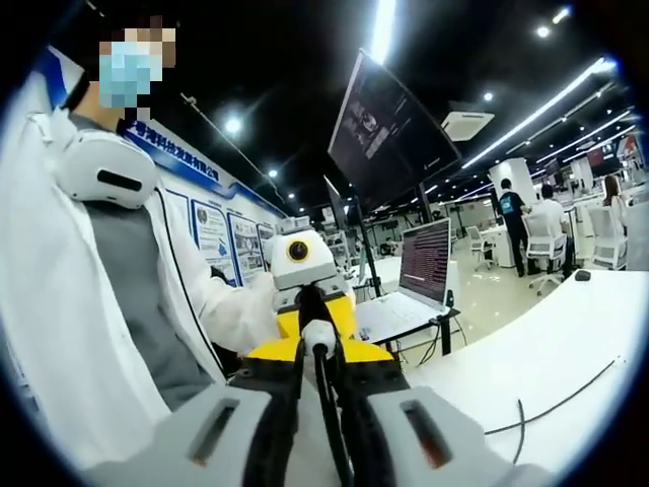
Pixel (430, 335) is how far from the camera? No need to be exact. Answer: Somewhere near 72 in.
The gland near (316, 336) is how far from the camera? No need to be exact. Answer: Somewhere near 4 in.
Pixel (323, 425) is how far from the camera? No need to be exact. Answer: Somewhere near 11 in.
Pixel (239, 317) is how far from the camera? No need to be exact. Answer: Somewhere near 13 in.
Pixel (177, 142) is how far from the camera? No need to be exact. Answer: Somewhere near 69 in.
